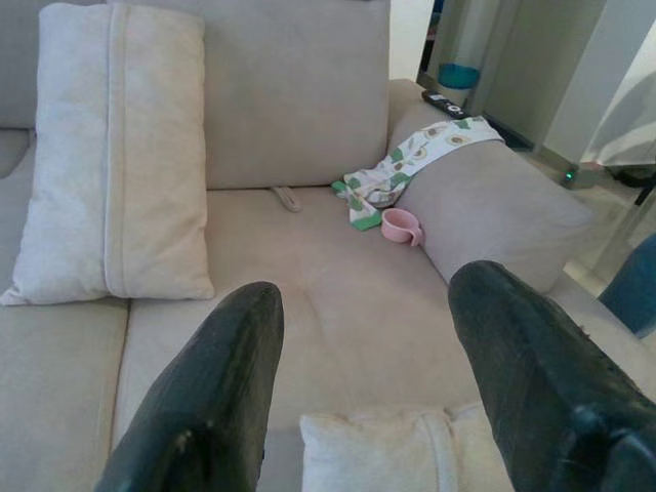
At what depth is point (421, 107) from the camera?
1047 mm

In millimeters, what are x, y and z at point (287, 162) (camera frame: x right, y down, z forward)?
(-93, -209, 970)

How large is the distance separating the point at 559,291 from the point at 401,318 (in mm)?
379

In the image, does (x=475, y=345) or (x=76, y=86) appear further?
(x=76, y=86)

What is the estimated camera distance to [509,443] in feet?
0.24

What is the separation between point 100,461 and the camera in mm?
504

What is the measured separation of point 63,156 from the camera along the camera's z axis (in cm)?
65.1

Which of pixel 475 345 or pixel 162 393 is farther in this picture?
pixel 475 345

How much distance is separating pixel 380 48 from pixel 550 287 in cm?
64.2

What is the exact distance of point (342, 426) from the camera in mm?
422

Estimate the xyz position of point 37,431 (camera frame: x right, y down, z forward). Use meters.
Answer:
(-0.356, 0.219, 0.510)

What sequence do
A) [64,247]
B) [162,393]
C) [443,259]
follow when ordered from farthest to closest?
[443,259] > [64,247] > [162,393]

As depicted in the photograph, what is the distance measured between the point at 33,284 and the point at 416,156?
759mm

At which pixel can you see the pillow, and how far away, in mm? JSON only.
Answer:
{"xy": [396, 451], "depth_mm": 409}

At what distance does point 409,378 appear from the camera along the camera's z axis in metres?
0.64

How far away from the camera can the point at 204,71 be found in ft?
2.67

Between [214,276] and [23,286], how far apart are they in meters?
0.28

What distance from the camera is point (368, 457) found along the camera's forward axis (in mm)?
401
